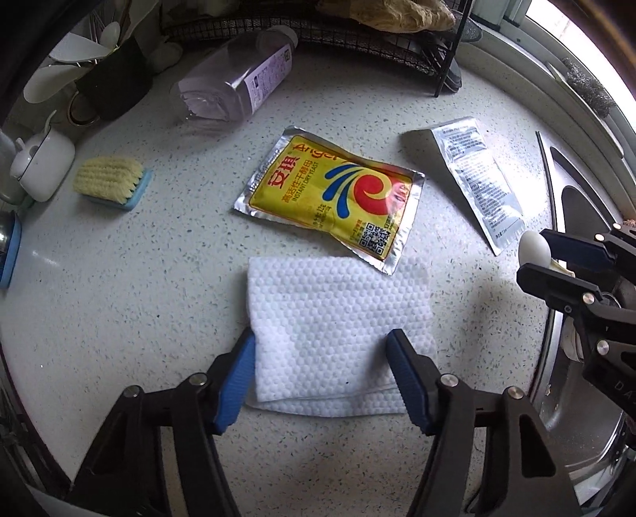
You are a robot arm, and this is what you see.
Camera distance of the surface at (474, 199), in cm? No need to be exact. Roughly 13 centimetres.
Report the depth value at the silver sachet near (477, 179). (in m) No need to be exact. 0.14 metres or so.
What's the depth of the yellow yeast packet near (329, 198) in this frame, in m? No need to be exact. Depth: 0.13 metres.
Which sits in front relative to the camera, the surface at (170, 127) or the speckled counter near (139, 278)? The closer one is the speckled counter near (139, 278).
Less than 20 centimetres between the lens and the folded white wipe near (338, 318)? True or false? true
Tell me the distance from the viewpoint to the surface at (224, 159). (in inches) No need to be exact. Around 6 inches.
